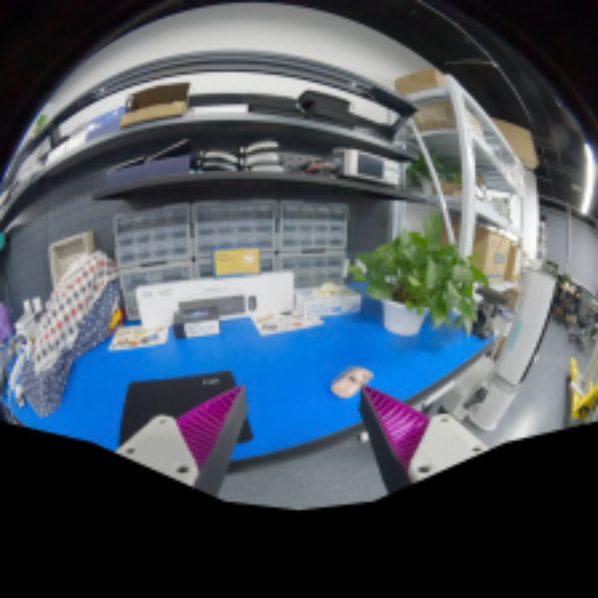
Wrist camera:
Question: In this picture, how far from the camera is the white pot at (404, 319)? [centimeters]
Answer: 64.9

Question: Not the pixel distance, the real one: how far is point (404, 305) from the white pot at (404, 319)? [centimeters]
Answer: 6.1

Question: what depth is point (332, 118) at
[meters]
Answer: 0.728

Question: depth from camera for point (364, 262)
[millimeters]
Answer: 737

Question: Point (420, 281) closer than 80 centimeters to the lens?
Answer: Yes.

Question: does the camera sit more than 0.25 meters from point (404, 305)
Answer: Yes.

